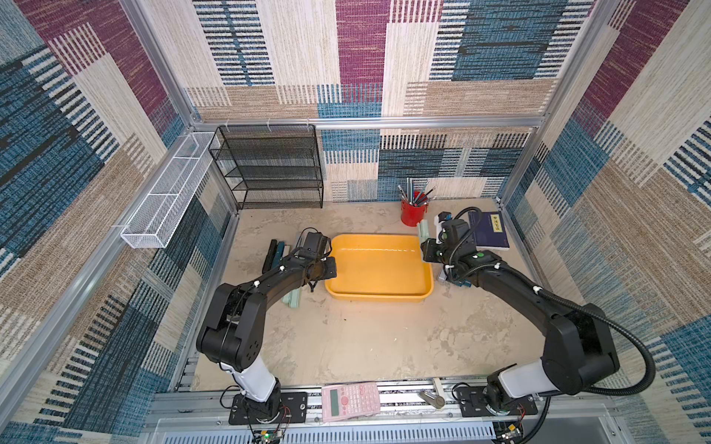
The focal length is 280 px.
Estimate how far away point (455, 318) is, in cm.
90.9
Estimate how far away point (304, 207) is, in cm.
122.5
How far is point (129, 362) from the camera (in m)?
0.697
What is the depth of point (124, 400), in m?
0.677
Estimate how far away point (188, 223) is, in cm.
93.9
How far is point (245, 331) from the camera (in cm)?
46.9
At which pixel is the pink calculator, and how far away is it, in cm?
(344, 399), 75.1 cm
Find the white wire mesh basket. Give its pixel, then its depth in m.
(154, 219), 0.722 m
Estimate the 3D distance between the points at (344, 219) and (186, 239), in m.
0.573
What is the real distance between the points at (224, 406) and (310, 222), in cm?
67.5
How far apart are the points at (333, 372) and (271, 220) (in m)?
0.654
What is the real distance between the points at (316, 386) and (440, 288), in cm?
50.6
